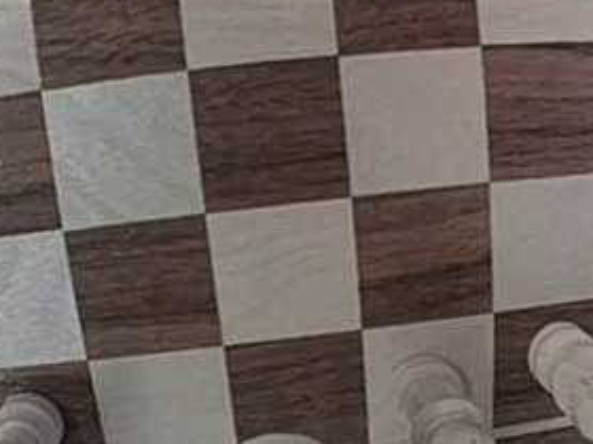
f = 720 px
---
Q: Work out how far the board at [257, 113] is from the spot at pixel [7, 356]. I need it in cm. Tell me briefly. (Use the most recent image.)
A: Approximately 7.7 cm.
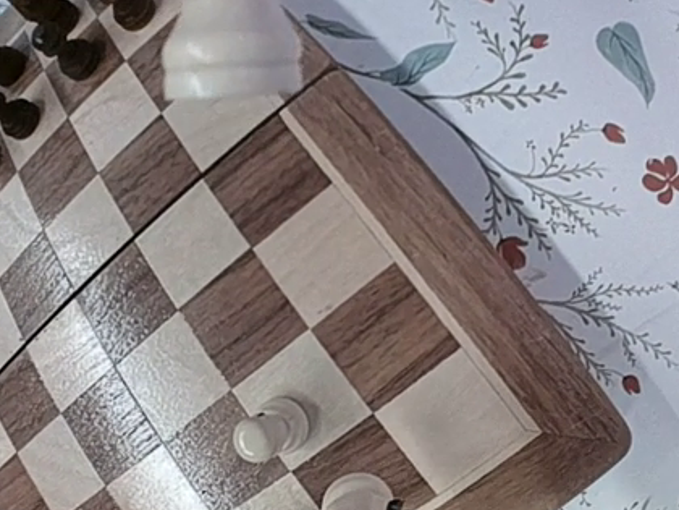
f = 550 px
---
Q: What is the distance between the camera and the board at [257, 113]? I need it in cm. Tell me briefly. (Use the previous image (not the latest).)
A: About 14.6 cm from the camera.
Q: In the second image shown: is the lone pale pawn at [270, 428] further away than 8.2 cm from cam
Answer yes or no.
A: Yes.
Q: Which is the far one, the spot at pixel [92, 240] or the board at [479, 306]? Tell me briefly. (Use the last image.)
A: Probably the spot at pixel [92, 240].
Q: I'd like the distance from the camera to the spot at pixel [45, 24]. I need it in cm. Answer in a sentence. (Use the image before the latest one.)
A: It's about 13.9 cm away.
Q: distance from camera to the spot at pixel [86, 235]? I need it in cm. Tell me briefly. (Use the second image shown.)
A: 17.6 cm.
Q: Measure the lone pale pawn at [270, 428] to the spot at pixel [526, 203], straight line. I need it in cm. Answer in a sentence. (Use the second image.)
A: It comes to 10.5 cm.
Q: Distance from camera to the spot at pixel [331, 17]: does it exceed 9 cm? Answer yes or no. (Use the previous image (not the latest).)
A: Yes.
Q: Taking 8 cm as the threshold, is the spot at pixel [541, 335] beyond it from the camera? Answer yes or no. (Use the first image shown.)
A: Yes.
